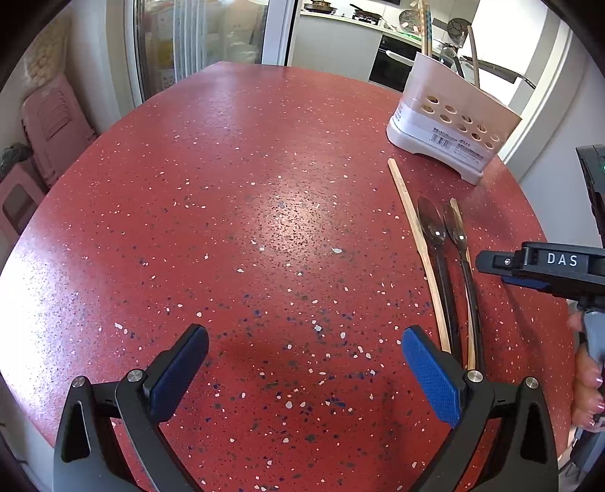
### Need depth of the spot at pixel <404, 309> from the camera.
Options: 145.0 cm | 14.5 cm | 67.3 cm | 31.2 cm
14.5 cm

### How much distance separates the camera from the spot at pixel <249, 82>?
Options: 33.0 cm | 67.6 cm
33.0 cm

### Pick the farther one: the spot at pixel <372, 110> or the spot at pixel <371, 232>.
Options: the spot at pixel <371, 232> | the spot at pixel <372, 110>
the spot at pixel <372, 110>

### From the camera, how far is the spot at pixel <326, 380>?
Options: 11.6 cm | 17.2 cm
11.6 cm

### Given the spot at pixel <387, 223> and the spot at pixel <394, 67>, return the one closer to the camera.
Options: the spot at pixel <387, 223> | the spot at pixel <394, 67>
the spot at pixel <387, 223>

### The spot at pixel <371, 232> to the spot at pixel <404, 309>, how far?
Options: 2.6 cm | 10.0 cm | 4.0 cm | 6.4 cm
6.4 cm

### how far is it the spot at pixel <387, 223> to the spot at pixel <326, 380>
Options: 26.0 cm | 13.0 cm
13.0 cm

